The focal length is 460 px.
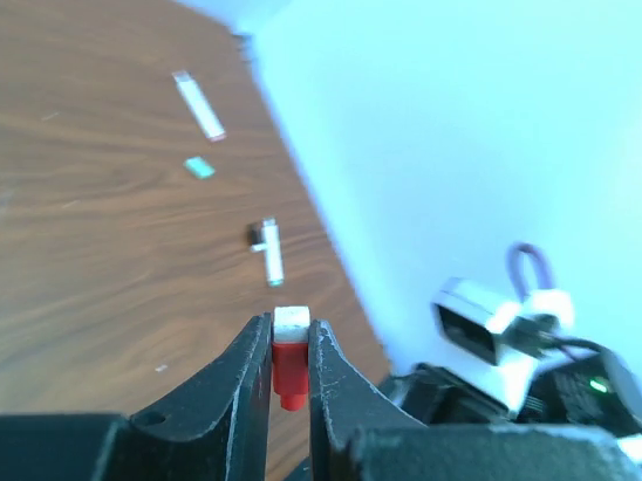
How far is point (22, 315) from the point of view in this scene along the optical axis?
0.34 metres

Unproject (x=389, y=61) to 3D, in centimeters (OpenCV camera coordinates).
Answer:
(12.0, -31.2, 80.5)

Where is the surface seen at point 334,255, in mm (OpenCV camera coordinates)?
(23, 27, 793)

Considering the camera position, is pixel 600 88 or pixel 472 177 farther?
pixel 472 177

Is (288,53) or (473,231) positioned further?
(288,53)

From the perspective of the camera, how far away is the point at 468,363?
27.1 centimetres

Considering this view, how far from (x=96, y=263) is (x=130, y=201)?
91 mm

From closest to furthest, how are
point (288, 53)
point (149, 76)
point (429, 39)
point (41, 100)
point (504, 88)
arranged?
point (41, 100) < point (149, 76) < point (504, 88) < point (429, 39) < point (288, 53)

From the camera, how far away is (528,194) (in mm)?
711

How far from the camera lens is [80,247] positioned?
408 millimetres

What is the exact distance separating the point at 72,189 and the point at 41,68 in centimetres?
14.1

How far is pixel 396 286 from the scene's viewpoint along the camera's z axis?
83.5 centimetres

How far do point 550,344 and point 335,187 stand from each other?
66.1 centimetres

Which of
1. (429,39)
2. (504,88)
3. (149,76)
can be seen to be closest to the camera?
(149,76)

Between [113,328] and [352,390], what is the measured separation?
14.34 inches

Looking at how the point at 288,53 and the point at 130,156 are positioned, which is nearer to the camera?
the point at 130,156

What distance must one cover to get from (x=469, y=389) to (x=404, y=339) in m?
0.59

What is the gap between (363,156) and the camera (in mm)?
845

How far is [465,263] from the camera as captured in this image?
0.77 metres

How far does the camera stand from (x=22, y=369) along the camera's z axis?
32.6 centimetres

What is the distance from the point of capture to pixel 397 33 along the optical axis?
2.602 ft

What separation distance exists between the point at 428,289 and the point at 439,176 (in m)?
0.20

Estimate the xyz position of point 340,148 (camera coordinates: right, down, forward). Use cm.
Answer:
(3.6, -17.4, 86.7)
